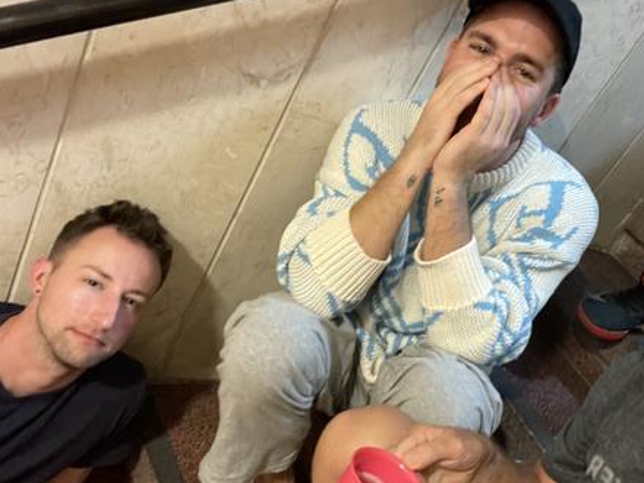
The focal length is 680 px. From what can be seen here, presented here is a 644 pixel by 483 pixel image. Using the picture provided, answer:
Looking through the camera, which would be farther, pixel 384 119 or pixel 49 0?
pixel 384 119

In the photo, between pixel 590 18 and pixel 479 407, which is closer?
pixel 479 407

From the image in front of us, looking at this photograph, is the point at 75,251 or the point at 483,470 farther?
the point at 75,251

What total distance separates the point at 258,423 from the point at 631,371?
585 mm

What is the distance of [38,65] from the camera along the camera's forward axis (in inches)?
38.8

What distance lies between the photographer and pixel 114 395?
126 cm

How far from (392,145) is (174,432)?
0.75 metres

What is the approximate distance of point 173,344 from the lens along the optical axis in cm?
148

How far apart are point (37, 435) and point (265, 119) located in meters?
0.65

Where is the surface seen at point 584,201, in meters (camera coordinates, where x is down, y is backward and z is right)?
(-0.07, -1.20, 0.48)

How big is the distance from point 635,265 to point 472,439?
3.71 ft

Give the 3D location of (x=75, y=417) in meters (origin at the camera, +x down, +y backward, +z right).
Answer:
(0.30, -1.21, -0.42)

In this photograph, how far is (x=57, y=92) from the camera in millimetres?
1022

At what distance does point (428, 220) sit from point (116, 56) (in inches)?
20.9

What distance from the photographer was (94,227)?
1139 millimetres

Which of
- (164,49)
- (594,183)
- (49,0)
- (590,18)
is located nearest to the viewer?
(49,0)

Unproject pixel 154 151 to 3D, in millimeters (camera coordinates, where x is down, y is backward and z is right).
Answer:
(-150, -1156, -277)

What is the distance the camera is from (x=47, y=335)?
43.3 inches

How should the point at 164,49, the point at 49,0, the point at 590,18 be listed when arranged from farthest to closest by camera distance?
the point at 590,18, the point at 164,49, the point at 49,0

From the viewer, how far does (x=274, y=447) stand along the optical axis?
3.71ft

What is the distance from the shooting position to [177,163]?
1.19 meters

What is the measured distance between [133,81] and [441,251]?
21.3 inches

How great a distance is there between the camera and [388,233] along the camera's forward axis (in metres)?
1.07
